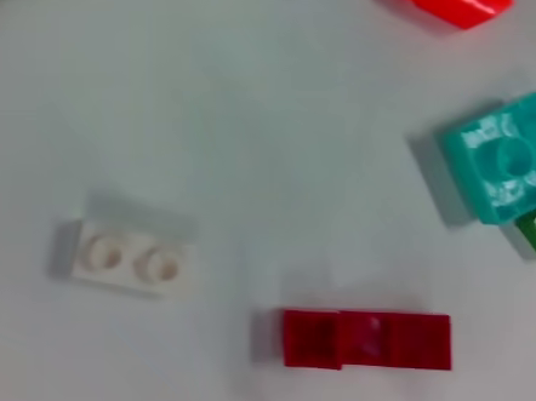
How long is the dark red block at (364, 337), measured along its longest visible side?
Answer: 3.2 centimeters
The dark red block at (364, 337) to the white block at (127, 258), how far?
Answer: 7.4 centimeters
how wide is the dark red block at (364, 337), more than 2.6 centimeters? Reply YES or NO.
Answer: NO
